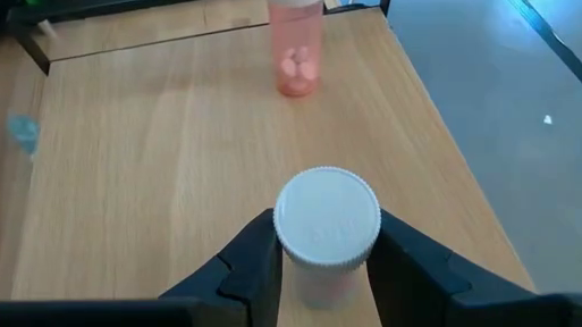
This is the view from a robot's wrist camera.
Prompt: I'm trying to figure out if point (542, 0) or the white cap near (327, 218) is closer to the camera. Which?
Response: the white cap near (327, 218)

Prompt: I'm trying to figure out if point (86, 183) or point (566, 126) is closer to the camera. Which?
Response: point (86, 183)

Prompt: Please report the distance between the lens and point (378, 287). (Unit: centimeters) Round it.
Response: about 9 centimetres

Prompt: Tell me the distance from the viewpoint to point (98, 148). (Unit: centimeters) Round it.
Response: about 17 centimetres

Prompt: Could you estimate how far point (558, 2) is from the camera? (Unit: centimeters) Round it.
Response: about 174 centimetres

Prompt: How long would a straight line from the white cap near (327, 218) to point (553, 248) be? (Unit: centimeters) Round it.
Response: about 135 centimetres

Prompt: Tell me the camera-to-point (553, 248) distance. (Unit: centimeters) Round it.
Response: about 114 centimetres

